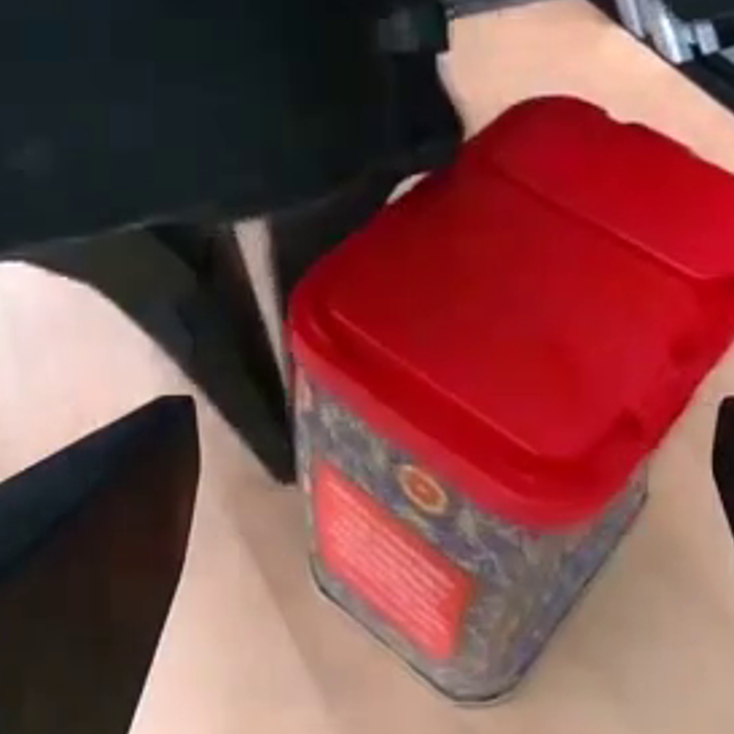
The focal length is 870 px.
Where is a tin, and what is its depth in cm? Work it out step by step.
Location: (531, 380)
Edges: (314, 264), (646, 468)
Apparent size = √((646 − 314)² + (468 − 264)²) = 390 px
Actual size ≈ 4.6 cm
Depth = focal length × actual size / apparent size = 870 × 4.6 / 390 = 10.3 cm
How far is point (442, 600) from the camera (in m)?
0.13
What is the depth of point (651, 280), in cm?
10.8
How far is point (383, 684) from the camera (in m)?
0.16
